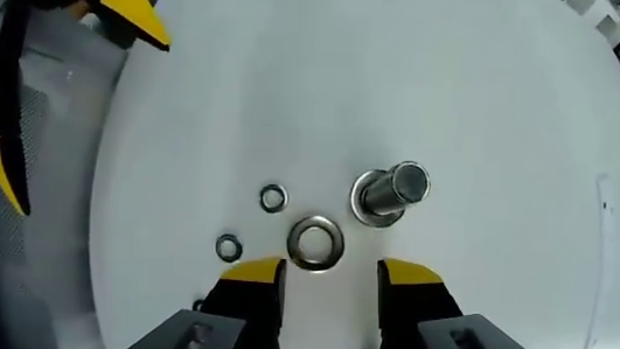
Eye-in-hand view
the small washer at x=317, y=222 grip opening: 0.035m
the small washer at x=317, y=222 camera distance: 0.150m
